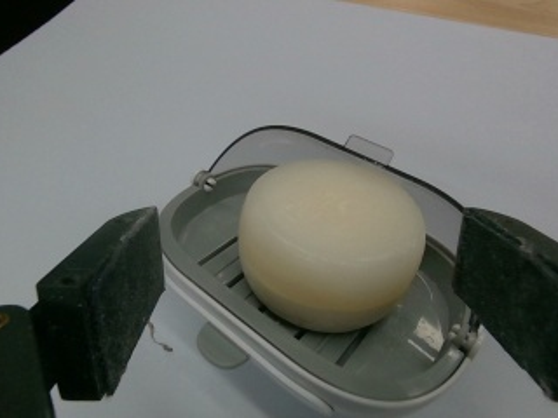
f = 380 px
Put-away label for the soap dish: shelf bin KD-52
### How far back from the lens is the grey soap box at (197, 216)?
~16.9 cm.

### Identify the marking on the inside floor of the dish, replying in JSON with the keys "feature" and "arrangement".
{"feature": "narrow dark slots", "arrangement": "parallel lines"}

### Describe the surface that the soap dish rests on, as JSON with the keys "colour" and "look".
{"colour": "pale bluish white", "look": "flat and plain"}

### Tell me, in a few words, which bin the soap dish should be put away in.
Shelf bin KD-52

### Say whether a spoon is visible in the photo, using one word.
No

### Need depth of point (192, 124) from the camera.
~26.8 cm.

